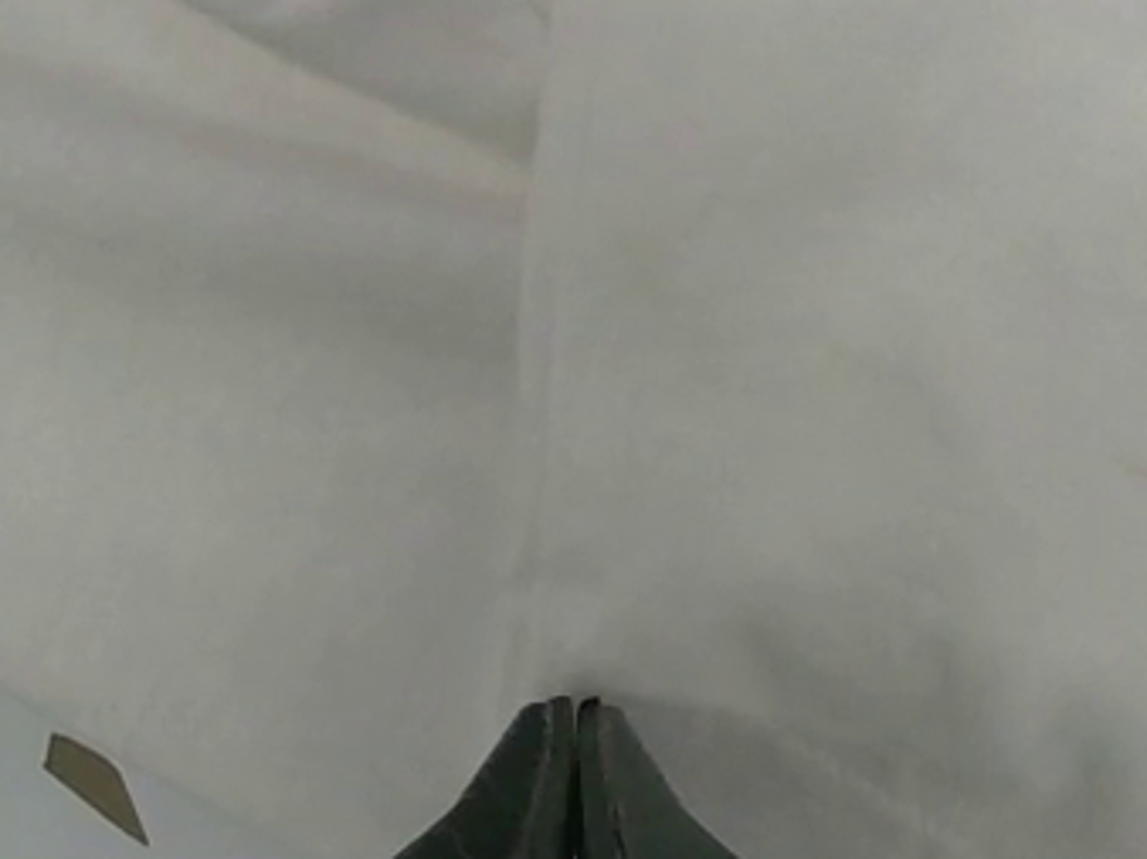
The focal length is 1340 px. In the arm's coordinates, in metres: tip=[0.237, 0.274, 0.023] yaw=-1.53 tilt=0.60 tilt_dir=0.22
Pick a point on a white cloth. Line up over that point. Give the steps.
White cloth: at (1019, 368)
Spot straight below the gripper: (576, 722)
Error right in the image ≈ 0.046 m
Error up in the image ≈ 0.042 m
Image right, in the arm's axes = (cos(yaw), sin(yaw)) = (cos(-1.53), sin(-1.53)) = (0.041, -0.999)
Image up, in the arm's axes = (-sin(yaw), cos(yaw)) = (0.999, 0.041)
Move = error right · image right + error up · image up = 0.046 · (0.041, -0.999) + 0.042 · (0.999, 0.041) = (0.044, -0.044) m
Goal = tip + move = (0.237, 0.274) + (0.044, -0.044) = (0.281, 0.230) m
Length of the move = √(0.044² + (-0.044)²) = 0.062 m
Lined up before the move (within 0.02 m)? 0.062 ≥ 0.02, so no
